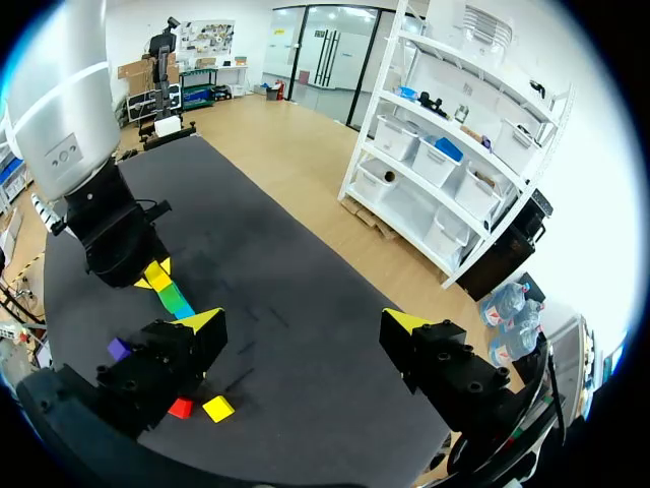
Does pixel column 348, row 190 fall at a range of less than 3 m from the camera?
Yes.

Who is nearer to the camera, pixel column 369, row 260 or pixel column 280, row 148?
pixel column 369, row 260

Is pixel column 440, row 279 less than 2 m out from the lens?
Yes.

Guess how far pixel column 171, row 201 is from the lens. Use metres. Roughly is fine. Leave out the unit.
0.5

